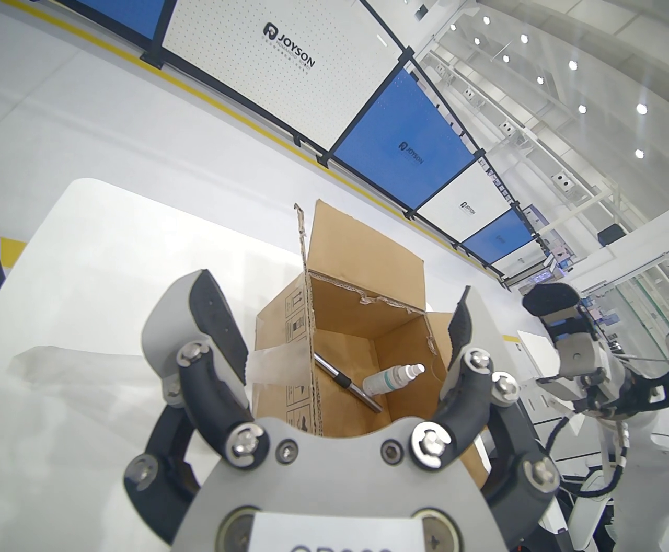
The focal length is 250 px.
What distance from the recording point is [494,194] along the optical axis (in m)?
3.212

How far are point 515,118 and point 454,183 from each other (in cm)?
504.1

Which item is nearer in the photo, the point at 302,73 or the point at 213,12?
the point at 213,12

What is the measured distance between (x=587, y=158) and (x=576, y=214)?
160.1 centimetres

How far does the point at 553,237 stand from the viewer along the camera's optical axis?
227.40 inches

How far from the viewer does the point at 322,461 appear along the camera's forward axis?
6.1cm

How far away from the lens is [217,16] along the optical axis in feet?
4.841

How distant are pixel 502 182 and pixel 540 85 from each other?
5729 mm

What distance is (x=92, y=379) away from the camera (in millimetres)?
260

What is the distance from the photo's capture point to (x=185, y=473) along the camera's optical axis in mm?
73

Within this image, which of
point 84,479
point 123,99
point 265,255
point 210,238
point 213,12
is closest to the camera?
point 84,479

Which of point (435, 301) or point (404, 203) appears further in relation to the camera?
point (404, 203)

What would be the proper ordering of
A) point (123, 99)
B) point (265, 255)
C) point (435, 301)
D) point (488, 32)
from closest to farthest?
point (265, 255) < point (123, 99) < point (435, 301) < point (488, 32)

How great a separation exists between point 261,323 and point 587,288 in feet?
24.353

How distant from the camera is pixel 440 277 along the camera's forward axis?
9.616 ft

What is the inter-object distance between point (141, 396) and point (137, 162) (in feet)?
4.297

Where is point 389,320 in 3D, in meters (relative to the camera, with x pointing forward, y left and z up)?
(0.529, -0.101, -0.095)

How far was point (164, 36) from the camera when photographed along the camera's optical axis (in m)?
1.498

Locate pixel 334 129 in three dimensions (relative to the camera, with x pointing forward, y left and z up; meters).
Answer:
(2.239, 0.073, 1.333)

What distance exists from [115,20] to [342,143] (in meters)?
1.780

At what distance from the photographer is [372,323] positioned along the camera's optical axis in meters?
0.523

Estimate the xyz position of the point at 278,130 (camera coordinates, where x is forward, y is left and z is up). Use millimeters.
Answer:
(2217, 578, 1316)

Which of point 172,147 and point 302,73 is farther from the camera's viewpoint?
point 302,73
